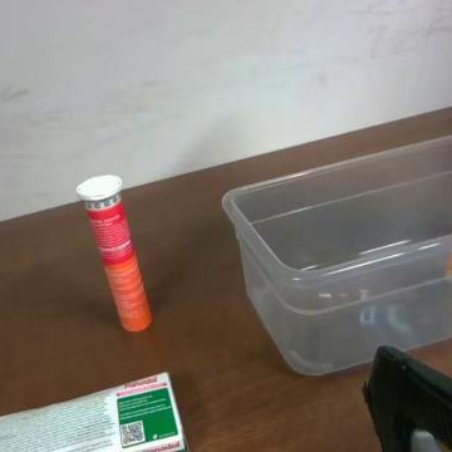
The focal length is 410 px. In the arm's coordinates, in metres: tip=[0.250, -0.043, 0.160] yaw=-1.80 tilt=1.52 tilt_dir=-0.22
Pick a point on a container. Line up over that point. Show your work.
Container: at (348, 239)
Spot straight below the gripper: below the image
Error right in the image ~ 0.141 m
Error up in the image ~ 0.266 m
Image right, in the arm's axes = (cos(yaw), sin(yaw)) = (cos(-1.80), sin(-1.80)) = (-0.227, -0.974)
Image up, in the arm's axes = (-sin(yaw), cos(yaw)) = (0.974, -0.227)
Move = error right * image right + error up * image up = 0.141 * (-0.227, -0.974) + 0.266 * (0.974, -0.227) = (0.227, -0.198) m
Target = tip + move = (0.250, -0.043) + (0.227, -0.198) = (0.477, -0.241) m
Length of the move = sqrt(0.227**2 + (-0.198)**2) = 0.301 m
Lined up before moving (within 0.02 m)? 0.301 >= 0.02, so no
